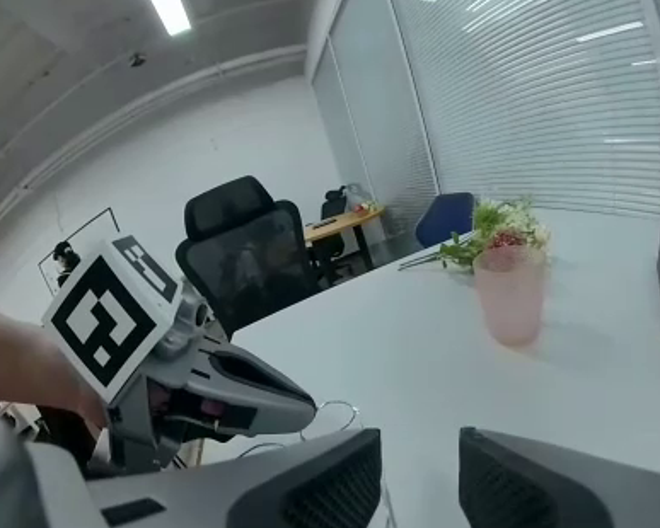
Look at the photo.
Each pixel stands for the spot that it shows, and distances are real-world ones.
The distance separating the spot at pixel column 589, row 382 and the spot at pixel column 416, row 103 is roughly 148.9 cm.
The spot at pixel column 416, row 103 is at a depth of 124.4 cm.
The z-distance from the camera to the spot at pixel column 191, row 336 is 19.0 cm.
The straight-line distance between the spot at pixel column 418, row 292 and the spot at pixel column 389, row 455 is 30.9 cm.
The distance from the camera to the spot at pixel column 389, row 455 comes out to 17.6 cm.
Along the camera's viewing axis, the spot at pixel column 355, row 123 is 225.3 cm out.
